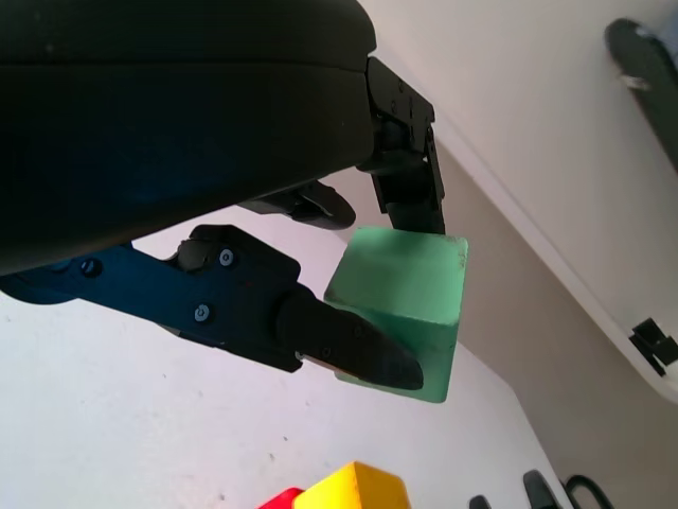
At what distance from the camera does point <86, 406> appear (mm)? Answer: 224 mm
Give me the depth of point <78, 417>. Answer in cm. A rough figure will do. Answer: 22 cm
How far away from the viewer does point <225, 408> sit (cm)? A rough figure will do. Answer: 28 cm
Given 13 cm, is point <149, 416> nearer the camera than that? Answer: nope
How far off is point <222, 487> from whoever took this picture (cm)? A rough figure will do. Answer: 25 cm
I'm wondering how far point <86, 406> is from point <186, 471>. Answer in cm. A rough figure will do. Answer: 7 cm
